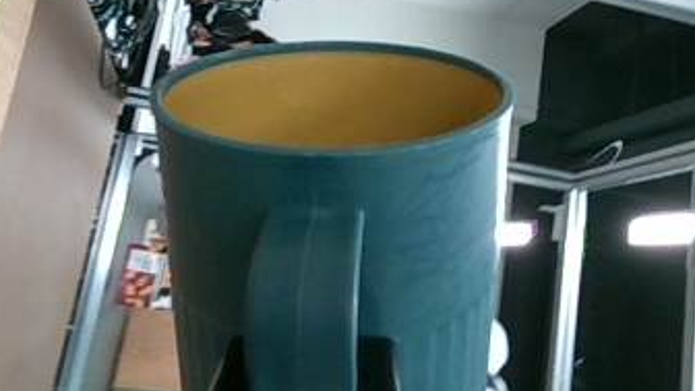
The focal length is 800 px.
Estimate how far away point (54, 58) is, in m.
1.143
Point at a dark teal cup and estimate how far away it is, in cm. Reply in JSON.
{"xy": [334, 172], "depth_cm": 13.5}
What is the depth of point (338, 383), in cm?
12.2
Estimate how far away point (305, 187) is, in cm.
13.6
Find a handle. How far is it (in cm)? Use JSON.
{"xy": [300, 317], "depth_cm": 12.1}
